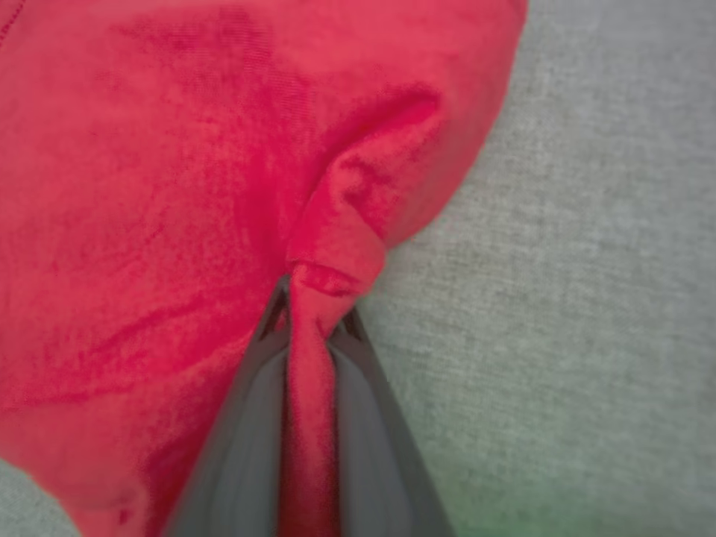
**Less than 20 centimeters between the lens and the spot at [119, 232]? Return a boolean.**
True

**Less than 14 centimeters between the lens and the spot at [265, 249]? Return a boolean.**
True

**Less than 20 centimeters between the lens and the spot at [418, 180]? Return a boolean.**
True

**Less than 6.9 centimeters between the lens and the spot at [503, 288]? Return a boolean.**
False

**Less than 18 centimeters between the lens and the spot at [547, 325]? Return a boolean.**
True

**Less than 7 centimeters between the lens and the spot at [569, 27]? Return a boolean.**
False

